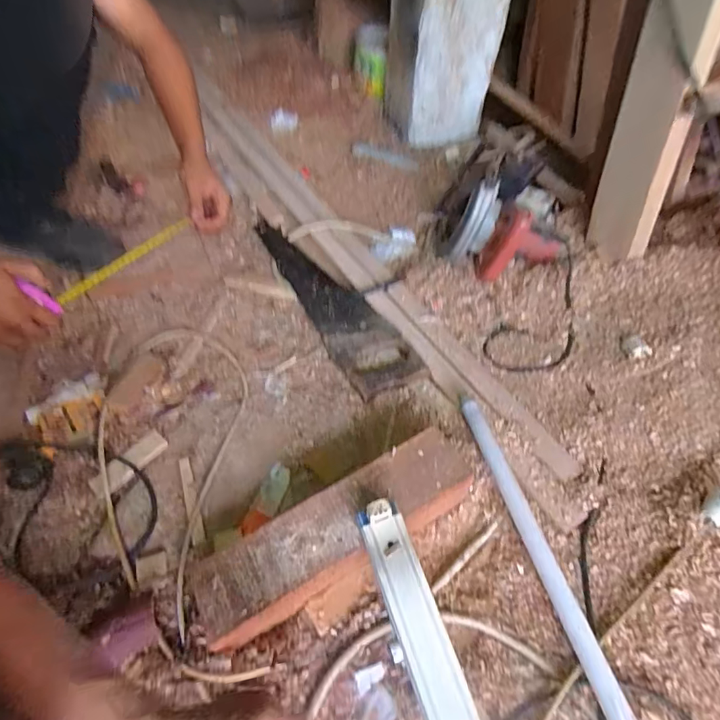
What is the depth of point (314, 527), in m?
0.524
